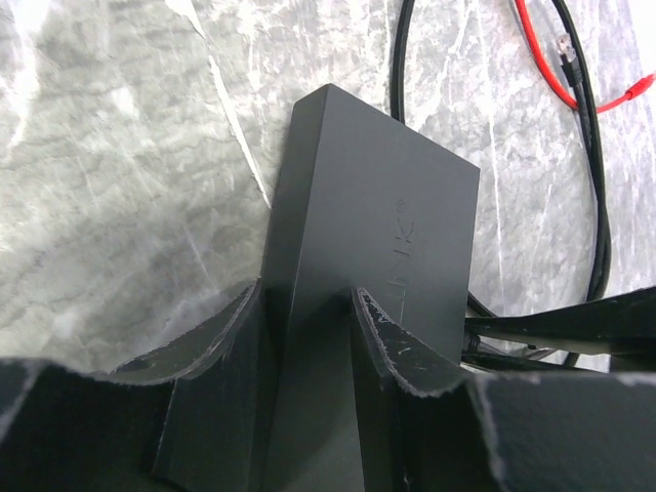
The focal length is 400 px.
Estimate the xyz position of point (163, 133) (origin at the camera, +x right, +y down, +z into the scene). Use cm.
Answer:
(-5.9, -4.1, 14.3)

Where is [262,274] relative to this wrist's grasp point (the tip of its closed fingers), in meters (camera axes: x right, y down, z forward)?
(-0.019, -0.008, 0.008)

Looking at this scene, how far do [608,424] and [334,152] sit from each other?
132mm

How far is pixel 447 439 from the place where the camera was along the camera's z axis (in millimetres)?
46

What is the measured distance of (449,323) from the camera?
18.6 cm

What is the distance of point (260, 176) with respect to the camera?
0.166m

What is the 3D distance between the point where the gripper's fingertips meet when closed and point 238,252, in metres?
0.034

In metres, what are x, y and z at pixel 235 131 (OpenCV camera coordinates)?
(-0.037, -0.047, 0.160)

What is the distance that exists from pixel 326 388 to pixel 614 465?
0.124m

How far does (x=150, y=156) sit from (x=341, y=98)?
2.92 inches

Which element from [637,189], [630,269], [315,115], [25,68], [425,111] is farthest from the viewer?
[637,189]

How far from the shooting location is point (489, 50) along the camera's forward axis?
0.934ft

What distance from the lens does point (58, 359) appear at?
120 millimetres

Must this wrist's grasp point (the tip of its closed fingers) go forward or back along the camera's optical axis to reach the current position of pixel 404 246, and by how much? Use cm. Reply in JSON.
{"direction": "forward", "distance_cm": 2.1}

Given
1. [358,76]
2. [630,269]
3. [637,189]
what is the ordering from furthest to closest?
[637,189] > [630,269] > [358,76]

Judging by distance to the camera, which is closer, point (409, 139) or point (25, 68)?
point (25, 68)

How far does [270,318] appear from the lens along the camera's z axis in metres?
0.145

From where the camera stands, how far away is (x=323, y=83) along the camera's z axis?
0.621 feet

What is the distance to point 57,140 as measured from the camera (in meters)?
0.124

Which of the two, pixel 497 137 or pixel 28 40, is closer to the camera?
pixel 28 40

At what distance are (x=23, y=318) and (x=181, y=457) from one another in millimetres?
84

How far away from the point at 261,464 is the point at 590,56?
48.2 centimetres

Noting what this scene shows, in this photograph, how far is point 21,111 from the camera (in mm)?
119

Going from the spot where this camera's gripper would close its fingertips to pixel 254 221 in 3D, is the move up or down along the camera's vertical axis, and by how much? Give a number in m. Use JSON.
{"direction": "up", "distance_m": 0.028}

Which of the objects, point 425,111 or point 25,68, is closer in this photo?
point 25,68

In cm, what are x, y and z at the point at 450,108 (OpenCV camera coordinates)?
(7.7, -8.8, 25.0)

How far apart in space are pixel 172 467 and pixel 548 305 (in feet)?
1.032
